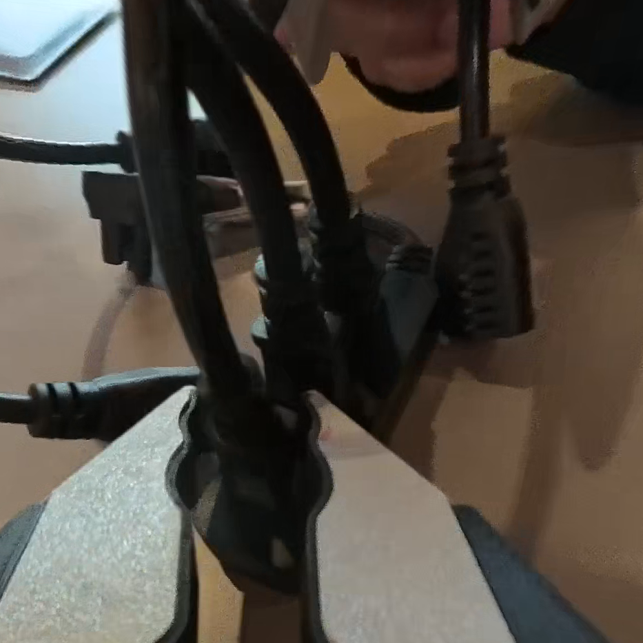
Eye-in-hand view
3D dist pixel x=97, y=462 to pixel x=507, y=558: 2.8 inches
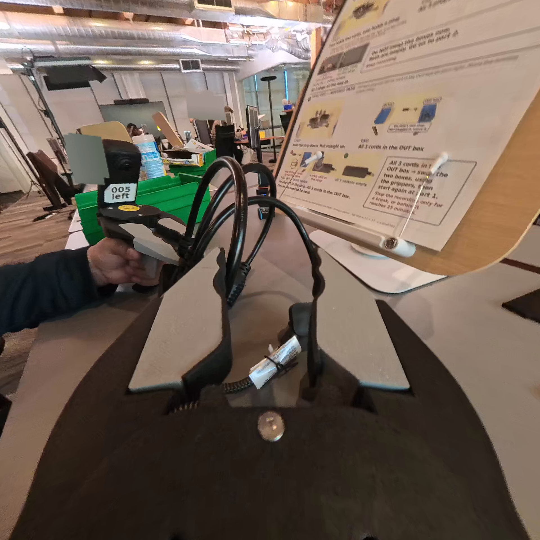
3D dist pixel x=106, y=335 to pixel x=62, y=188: 179.8 inches
